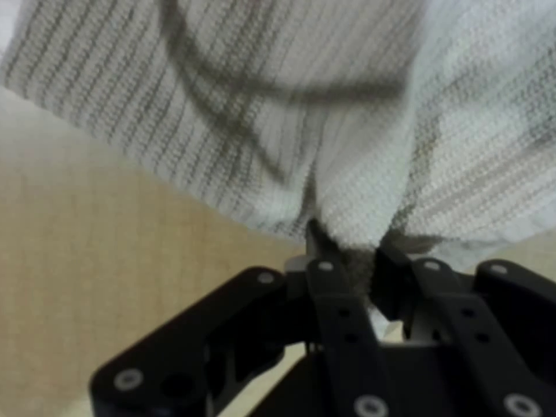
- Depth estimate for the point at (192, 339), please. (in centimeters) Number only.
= 9.5
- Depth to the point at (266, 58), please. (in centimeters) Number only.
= 15.2
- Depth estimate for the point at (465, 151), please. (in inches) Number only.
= 6.1
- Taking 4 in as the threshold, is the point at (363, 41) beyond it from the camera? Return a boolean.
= true
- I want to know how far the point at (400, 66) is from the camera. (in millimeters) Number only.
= 144
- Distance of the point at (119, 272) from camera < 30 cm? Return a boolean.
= true
